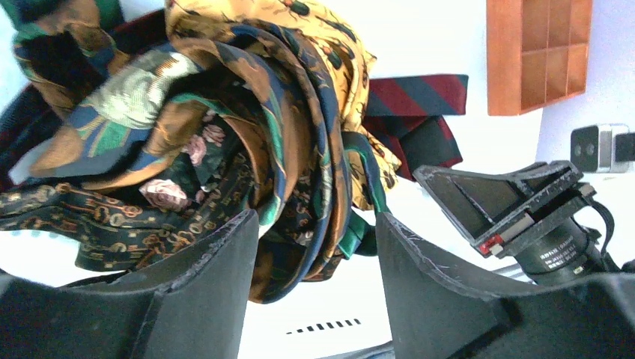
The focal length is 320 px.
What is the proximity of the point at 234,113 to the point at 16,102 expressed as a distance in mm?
132

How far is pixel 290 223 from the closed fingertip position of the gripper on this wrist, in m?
0.127

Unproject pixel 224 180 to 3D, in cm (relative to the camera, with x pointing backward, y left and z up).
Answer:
(-23.4, 7.0, 0.0)

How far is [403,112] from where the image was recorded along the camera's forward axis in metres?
0.302

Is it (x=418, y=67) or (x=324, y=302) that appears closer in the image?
(x=324, y=302)

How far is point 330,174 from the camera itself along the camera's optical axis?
19.0cm

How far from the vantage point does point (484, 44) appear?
0.490m

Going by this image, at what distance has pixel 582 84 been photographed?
23.94 inches

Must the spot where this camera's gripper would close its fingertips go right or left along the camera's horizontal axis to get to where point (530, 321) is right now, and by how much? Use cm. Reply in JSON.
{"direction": "right", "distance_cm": 3.2}

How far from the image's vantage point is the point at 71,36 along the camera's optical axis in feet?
0.577

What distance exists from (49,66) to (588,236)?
1.323 ft

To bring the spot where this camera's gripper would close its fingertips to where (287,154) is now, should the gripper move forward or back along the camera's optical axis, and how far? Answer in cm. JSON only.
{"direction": "forward", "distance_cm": 2.0}

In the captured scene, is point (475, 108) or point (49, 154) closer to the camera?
point (49, 154)

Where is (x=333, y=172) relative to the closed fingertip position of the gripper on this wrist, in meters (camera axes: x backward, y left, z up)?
(-0.052, -0.011, 0.023)

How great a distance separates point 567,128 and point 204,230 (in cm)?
74.7

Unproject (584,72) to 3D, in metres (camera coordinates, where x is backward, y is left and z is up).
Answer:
(-0.606, -0.503, 0.206)

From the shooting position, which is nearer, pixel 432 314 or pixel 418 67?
pixel 432 314

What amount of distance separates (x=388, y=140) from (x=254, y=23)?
181mm

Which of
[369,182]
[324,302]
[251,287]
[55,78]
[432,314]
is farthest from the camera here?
[324,302]

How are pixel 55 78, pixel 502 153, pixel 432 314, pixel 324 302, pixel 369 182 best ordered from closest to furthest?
pixel 432 314
pixel 55 78
pixel 369 182
pixel 324 302
pixel 502 153

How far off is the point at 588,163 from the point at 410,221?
0.216 m

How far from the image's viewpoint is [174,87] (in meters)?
0.166

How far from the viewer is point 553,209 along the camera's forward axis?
258mm

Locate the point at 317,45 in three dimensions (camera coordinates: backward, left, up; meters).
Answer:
(-0.208, 0.001, 0.088)

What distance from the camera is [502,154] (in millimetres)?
569

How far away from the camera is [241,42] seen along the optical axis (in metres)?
0.177

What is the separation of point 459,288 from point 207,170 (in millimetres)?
191
